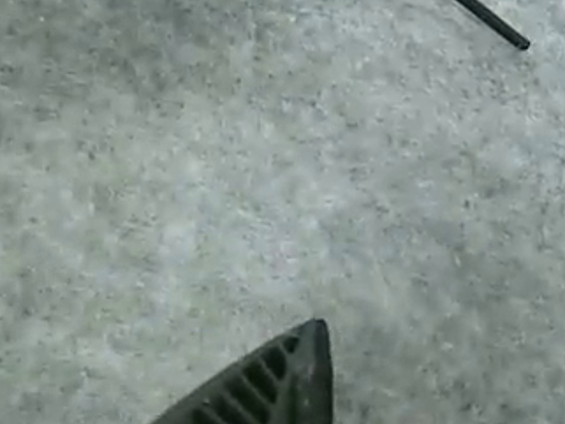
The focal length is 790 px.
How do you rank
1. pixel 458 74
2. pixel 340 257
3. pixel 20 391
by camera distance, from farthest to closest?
pixel 458 74
pixel 340 257
pixel 20 391

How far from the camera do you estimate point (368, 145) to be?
8.23 inches

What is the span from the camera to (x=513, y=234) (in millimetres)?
205

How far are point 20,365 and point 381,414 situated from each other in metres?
0.075

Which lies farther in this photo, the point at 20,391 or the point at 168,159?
the point at 168,159

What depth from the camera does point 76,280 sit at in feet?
0.584

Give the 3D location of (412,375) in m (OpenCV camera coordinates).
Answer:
(0.030, 0.038, 0.181)

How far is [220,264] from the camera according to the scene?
18.6 centimetres

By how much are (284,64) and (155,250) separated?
64mm

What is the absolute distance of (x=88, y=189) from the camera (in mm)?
188

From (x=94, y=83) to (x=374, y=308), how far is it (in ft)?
0.283

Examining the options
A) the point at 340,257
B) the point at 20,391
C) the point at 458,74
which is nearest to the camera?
the point at 20,391

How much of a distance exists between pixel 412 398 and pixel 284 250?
0.046m

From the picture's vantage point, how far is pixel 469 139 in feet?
0.712

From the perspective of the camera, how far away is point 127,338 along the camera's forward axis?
17.4 centimetres

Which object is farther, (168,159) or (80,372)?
(168,159)

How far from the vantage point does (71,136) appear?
19.3 cm

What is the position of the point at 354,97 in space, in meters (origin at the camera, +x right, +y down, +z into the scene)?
(0.019, -0.031, 0.215)

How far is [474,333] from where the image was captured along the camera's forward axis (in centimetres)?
18.9

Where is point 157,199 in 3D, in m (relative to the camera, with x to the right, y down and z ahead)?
(-0.028, -0.003, 0.190)

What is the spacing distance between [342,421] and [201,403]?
0.069 meters

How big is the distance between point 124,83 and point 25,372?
7.3 cm

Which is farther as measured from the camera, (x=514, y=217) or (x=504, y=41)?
(x=504, y=41)
